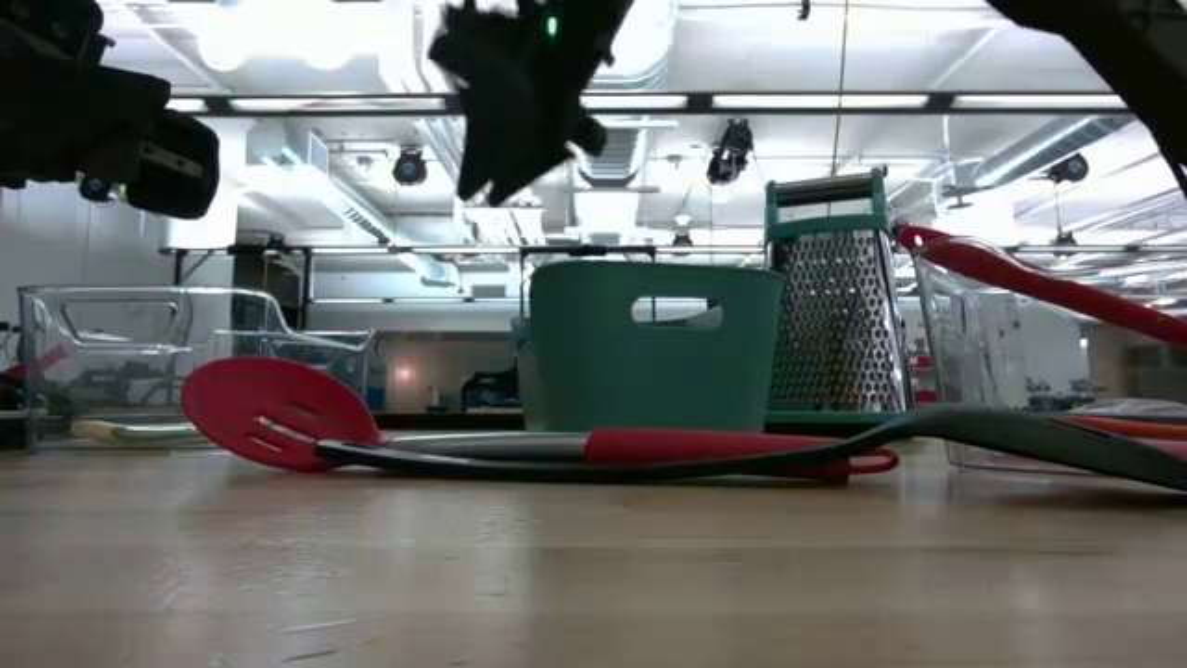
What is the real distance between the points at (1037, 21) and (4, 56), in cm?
60.2
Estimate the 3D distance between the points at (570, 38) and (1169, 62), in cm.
37.0
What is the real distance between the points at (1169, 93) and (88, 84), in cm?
60.6
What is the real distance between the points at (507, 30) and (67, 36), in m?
0.253
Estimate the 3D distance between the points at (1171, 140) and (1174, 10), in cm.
7.8
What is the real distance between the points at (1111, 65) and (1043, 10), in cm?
5.7
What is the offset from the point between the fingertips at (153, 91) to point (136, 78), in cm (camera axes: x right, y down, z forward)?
-0.5, -0.4, -0.5
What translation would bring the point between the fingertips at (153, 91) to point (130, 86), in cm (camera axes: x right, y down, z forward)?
-0.7, -0.1, -0.5
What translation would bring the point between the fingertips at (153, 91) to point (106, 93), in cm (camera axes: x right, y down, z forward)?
-1.9, 0.3, -0.5
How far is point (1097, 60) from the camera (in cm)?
40.1
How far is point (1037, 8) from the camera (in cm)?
40.6
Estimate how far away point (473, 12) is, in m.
0.414
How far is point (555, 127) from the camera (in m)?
0.478
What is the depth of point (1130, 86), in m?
0.393
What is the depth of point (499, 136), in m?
0.422
